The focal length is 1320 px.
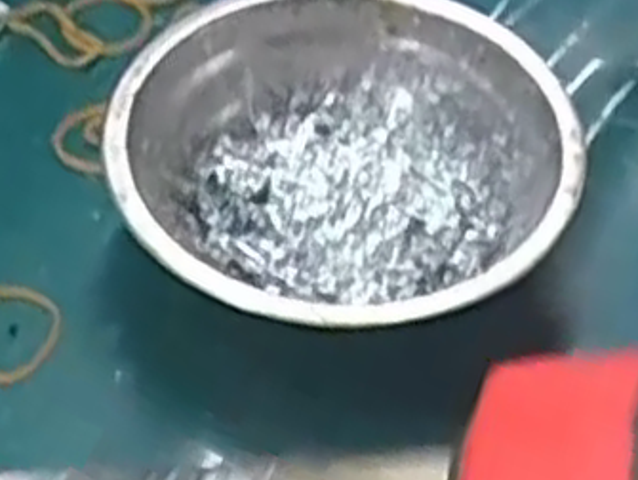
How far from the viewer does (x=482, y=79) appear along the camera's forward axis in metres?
0.397

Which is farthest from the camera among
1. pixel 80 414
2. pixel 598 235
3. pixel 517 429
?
pixel 598 235

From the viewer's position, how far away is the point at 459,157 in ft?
1.322

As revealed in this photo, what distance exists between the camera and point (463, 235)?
379 millimetres

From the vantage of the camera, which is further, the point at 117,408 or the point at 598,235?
the point at 598,235

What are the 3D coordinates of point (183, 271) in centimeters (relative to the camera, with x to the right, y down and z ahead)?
(-3.4, 0.8, 33.1)

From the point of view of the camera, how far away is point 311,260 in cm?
36.5

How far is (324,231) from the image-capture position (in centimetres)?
36.5

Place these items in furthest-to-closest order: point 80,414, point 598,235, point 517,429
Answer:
point 598,235
point 80,414
point 517,429

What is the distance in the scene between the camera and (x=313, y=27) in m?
0.406

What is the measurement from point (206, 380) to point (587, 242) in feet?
0.384

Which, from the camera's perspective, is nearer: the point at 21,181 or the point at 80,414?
the point at 80,414

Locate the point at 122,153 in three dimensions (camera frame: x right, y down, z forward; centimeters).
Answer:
(-5.2, -2.3, 35.2)

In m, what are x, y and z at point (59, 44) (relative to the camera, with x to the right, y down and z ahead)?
(-0.085, -0.064, 0.443)

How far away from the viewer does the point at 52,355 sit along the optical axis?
0.358 meters

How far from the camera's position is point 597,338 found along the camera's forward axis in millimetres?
360

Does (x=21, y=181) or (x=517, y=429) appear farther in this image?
(x=21, y=181)

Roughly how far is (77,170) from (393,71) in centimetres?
10.1

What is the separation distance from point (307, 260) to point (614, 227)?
94 mm

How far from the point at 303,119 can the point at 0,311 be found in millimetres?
109

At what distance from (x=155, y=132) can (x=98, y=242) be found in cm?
3.7

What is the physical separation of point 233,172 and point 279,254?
0.115 ft

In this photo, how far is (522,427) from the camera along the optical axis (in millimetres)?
156
